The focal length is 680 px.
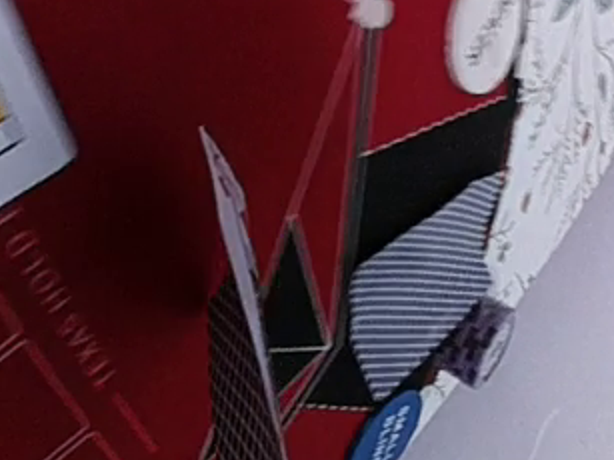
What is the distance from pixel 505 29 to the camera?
0.756ft

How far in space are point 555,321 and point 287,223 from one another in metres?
0.30

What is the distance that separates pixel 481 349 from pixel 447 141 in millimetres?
93

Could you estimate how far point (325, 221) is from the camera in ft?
0.65

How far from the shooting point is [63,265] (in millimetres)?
135

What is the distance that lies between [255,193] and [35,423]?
3.06 inches

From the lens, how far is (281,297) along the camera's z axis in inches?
7.68

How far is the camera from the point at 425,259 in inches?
9.48

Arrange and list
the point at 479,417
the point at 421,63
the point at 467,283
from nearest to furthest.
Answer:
the point at 421,63 < the point at 467,283 < the point at 479,417

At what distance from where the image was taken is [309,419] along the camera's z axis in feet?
0.76

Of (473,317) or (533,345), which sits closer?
(473,317)

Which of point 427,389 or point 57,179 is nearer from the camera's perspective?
point 57,179

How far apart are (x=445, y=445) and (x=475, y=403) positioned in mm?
33

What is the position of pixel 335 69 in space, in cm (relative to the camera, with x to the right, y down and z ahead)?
(0.7, -4.2, 17.6)

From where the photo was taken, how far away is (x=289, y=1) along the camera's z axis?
155 millimetres

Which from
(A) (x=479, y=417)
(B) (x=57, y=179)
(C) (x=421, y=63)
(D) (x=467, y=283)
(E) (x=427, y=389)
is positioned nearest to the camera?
(B) (x=57, y=179)

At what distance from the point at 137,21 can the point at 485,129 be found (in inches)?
6.35

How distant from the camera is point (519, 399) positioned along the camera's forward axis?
39.3 cm

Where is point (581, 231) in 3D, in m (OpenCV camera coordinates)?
(0.196, 0.004, 0.465)

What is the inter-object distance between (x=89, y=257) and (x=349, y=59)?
0.09m

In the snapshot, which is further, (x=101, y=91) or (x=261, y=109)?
(x=261, y=109)

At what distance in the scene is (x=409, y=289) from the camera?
240 millimetres

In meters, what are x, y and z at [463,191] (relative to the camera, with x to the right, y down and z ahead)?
(0.060, -0.014, 0.257)
